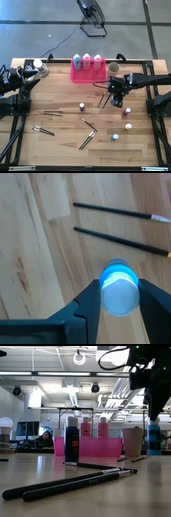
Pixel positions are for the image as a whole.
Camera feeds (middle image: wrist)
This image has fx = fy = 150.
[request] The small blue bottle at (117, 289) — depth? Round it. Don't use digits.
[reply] Ten centimetres.
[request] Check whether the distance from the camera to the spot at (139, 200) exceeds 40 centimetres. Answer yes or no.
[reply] No.
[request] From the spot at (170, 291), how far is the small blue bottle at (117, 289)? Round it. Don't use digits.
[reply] Fourteen centimetres.
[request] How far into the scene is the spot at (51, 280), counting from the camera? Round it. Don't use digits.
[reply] Twenty-three centimetres.
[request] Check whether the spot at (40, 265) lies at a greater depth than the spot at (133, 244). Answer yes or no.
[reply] Yes.
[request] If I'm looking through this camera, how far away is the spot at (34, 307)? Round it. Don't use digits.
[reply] Twenty-four centimetres.
